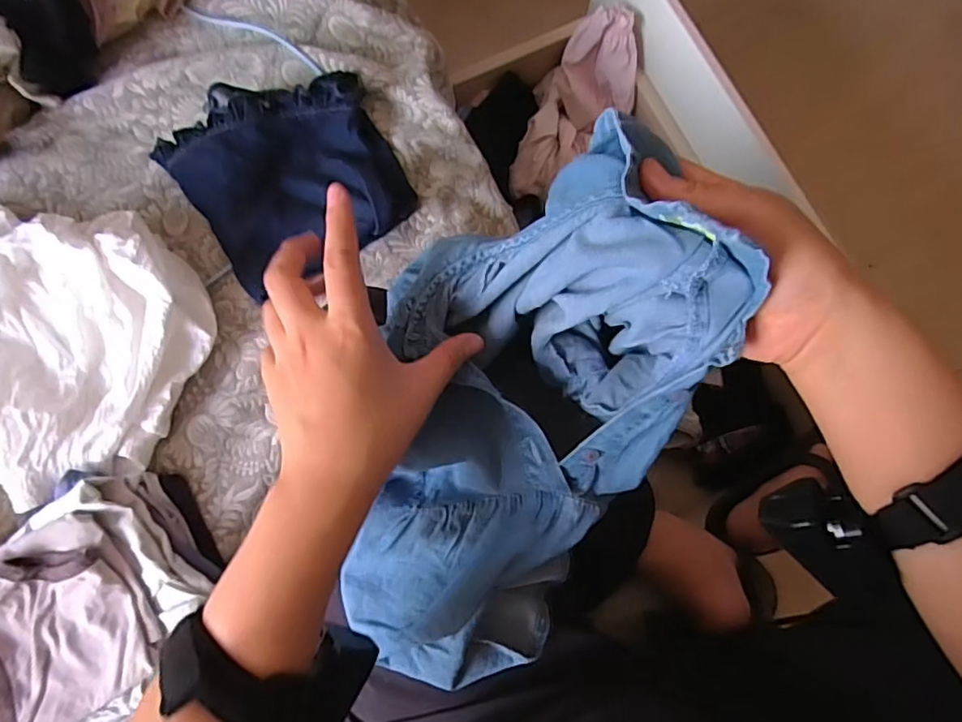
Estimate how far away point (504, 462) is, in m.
0.31
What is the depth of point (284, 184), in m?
0.56
